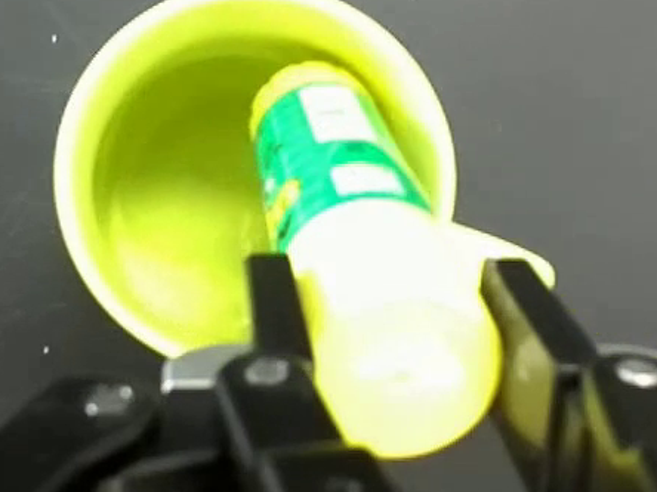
camera proximity the cup @ column 166, row 186 vs the surface at column 477, row 361: The surface at column 477, row 361
range to the surface at column 395, row 467: 32.9 cm
depth at the surface at column 98, row 22: 32.2 cm
closer one (the surface at column 130, row 82, the surface at column 27, row 331): The surface at column 130, row 82
viewer distance to the surface at column 480, row 451: 33.3 cm
the surface at column 344, row 86 z distance from camera: 23.3 cm
distance from the cup @ column 166, row 186 to the surface at column 477, row 361: 17.1 cm
